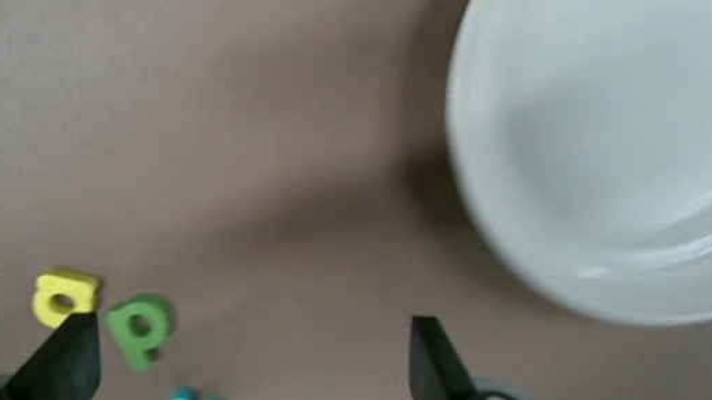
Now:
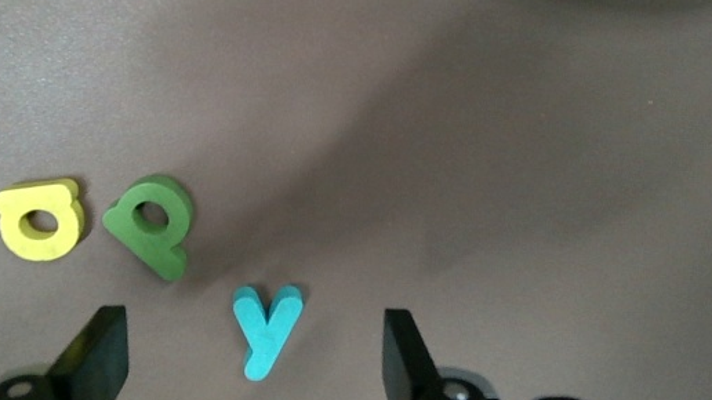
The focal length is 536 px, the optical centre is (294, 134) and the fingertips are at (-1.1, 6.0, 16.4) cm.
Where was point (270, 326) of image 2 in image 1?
out of view
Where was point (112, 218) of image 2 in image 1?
[112, 318]
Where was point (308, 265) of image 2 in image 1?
[235, 387]
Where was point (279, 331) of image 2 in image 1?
out of view
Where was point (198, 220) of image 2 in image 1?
[169, 336]
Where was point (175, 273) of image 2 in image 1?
[141, 368]
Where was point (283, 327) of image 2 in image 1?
out of view
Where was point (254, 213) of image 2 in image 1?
[210, 343]
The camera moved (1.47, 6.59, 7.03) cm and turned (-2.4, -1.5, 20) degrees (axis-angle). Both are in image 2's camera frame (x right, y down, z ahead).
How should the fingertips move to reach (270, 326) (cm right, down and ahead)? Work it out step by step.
Same point in image 1: out of view, so can't triangulate
Estimated depth ~ 18.2 cm
Right of the camera = (x - centre x) * depth / focal length = (270 - 294) * 18.2 / 536 = -0.8 cm
Down from the camera = (y - centre y) * depth / focal length = (326 - 134) * 18.2 / 536 = 6.5 cm
Offset = (right, down, depth) - fingertips = (-0.8, 6.5, 18.2) - (-1.1, 6.0, 16.4) = (0.3, 0.5, 1.8) cm
If I closed now, would that point be between the fingertips? no
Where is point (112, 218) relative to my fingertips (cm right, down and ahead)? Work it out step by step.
Same point in image 1: (112, 318)
Lens distortion: small
With the camera's turn undone = (112, 318) rotated by (2.4, 1.5, -20) degrees = (198, 340)
Parallax in y = 340 - 218 = 122 px
Pixels from centre = 340 - 134 = 206 px
Depth = (focal length * move down - pixels from centre * move ahead) / parallax = (536 * 6.59 - 206 * 7.03) / 122 = (3532.24 - 1448.18) / 122 = 2084.06 / 122 = 17.1 cm
Right of the camera = (x - centre x) * depth / focal length = (112 - 294) * 17.1 / 536 = -5.8 cm
Down from the camera = (y - centre y) * depth / focal length = (218 - 134) * 17.1 / 536 = 2.7 cm
Offset = (right, down, depth) - fingertips = (-5.8, 2.7, 17.1) - (-1.1, 6.0, 16.4) = (-4.7, -3.3, 0.7) cm
If I closed now, would that point be between the fingertips? no
